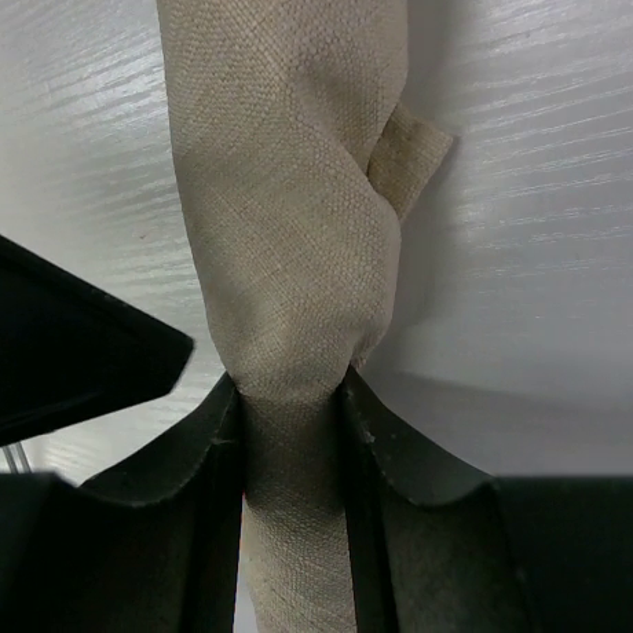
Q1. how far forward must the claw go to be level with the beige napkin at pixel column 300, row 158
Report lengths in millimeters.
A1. Approx. 15 millimeters.

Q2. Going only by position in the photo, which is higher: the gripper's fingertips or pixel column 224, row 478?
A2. The gripper's fingertips.

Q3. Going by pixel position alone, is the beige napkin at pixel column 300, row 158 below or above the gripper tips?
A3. Above.

